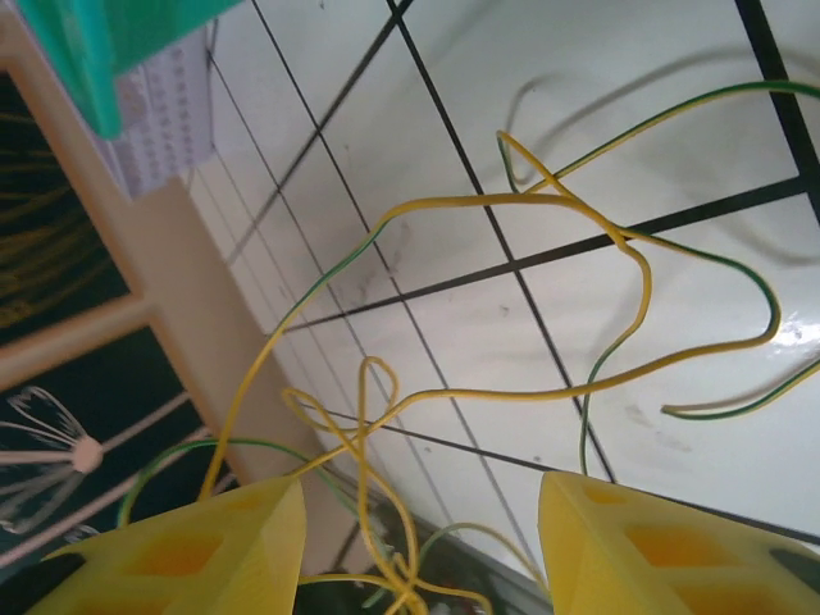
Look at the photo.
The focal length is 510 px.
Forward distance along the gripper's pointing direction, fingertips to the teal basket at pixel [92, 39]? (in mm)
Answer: 48
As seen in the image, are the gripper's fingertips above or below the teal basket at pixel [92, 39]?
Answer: below
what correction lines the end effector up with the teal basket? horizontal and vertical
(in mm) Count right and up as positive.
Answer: -67, 77
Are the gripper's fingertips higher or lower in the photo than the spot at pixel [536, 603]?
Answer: higher
